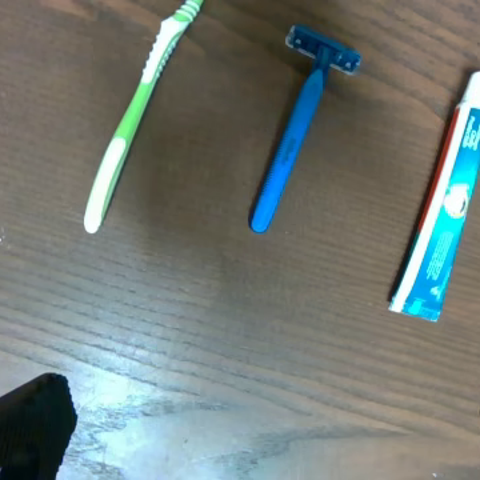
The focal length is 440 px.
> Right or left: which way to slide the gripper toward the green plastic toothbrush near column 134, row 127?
left
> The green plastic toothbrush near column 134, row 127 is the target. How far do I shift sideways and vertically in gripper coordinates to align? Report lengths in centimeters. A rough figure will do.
left by 7 cm, up by 3 cm
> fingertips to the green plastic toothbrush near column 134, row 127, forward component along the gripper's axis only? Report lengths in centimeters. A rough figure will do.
15 cm
